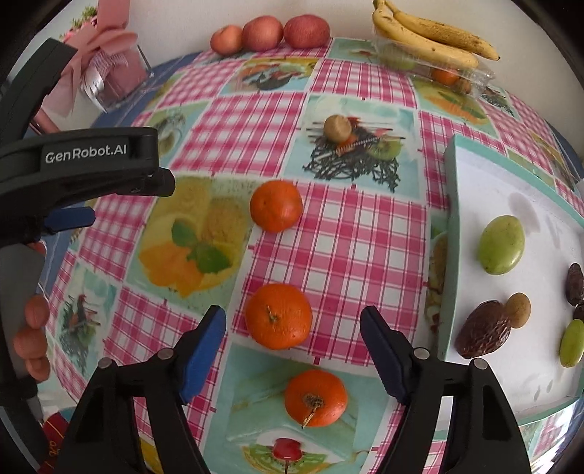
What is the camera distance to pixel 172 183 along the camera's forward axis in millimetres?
132

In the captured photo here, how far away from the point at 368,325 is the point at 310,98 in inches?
8.93

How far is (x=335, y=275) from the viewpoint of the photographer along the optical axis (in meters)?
0.146

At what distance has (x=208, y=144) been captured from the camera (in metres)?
0.203

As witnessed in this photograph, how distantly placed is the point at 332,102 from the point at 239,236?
171mm

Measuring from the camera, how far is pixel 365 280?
142mm

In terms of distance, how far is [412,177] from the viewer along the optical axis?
0.527 ft

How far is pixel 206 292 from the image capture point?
15.4 cm

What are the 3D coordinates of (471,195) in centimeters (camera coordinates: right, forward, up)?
(15.9, 14.5, 4.9)

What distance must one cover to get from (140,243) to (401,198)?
23.1 centimetres

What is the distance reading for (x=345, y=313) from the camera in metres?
0.137

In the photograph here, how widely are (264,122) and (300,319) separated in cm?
19.1

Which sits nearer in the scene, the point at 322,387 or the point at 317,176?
the point at 322,387

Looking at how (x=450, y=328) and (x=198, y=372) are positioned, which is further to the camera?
(x=450, y=328)

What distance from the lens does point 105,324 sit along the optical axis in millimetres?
154

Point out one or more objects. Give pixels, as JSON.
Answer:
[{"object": "small brown fruit", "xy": [518, 309]}, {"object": "clear box", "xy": [464, 76]}, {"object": "green fruit", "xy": [501, 244]}, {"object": "white tray", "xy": [511, 189]}]

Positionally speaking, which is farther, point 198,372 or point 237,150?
point 237,150

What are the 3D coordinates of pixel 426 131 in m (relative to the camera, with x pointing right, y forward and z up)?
(0.137, 0.173, 0.121)
